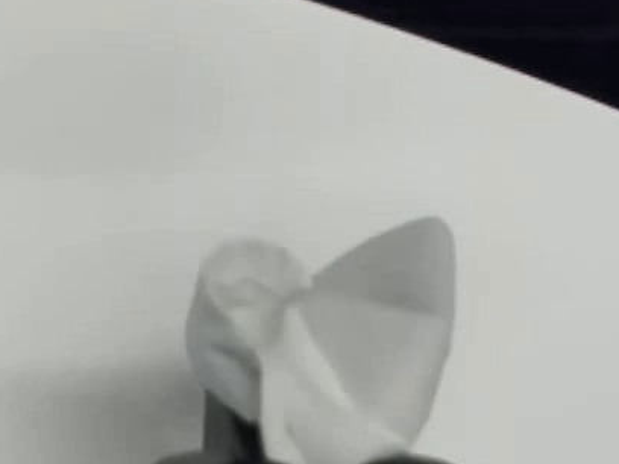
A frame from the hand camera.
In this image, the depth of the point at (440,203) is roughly 226 millimetres.
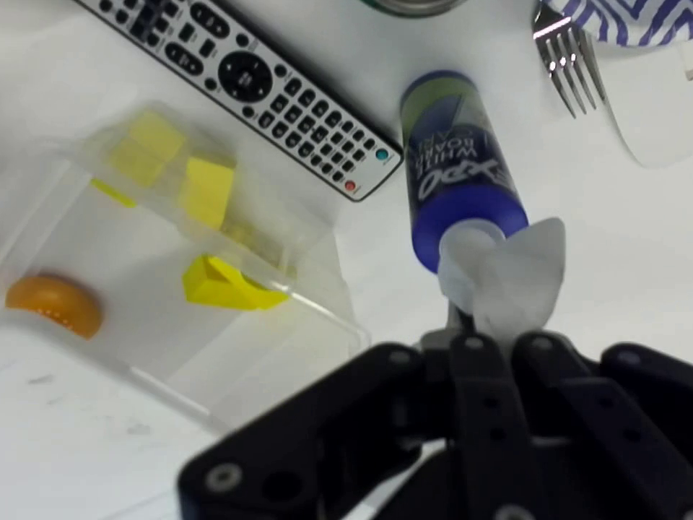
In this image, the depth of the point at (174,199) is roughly 348 millimetres.
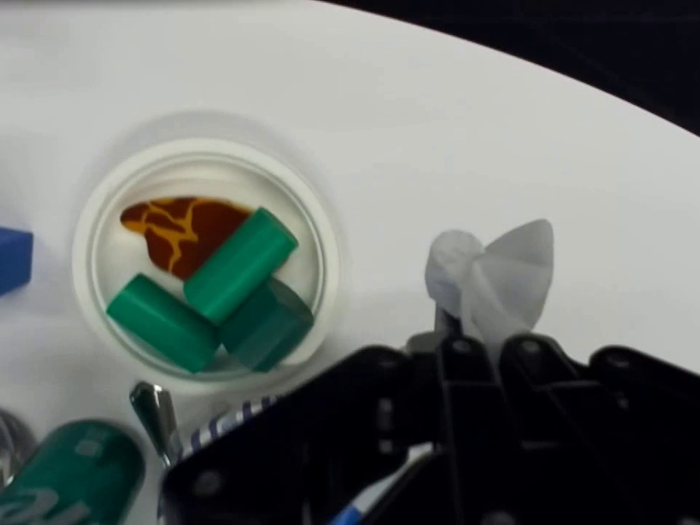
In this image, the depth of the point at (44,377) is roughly 324 millimetres.
